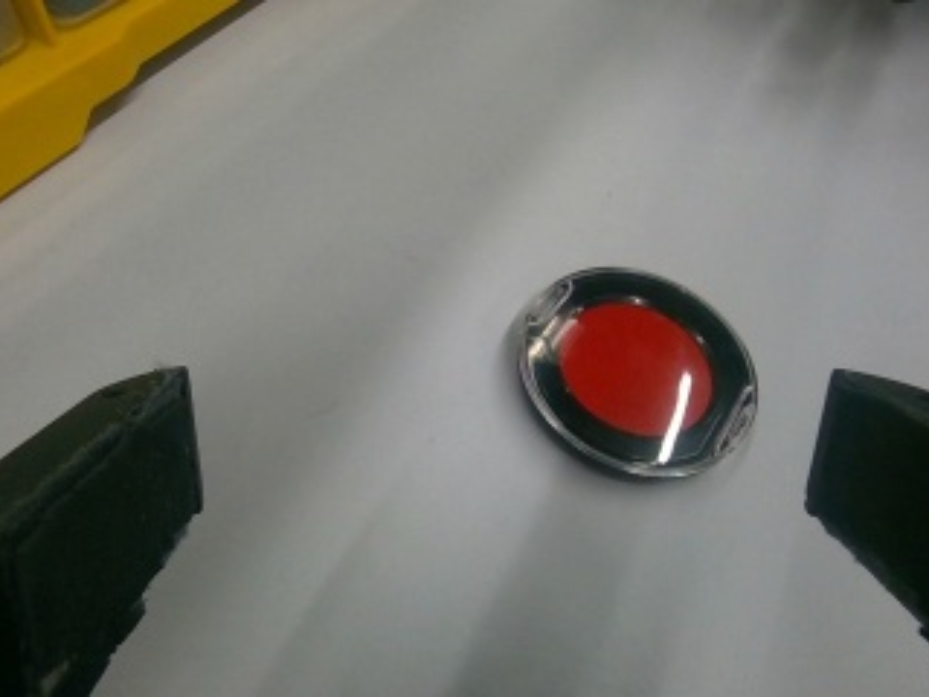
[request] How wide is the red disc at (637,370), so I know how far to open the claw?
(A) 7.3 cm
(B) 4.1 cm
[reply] B
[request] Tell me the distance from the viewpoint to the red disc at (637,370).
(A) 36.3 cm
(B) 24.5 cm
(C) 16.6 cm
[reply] C
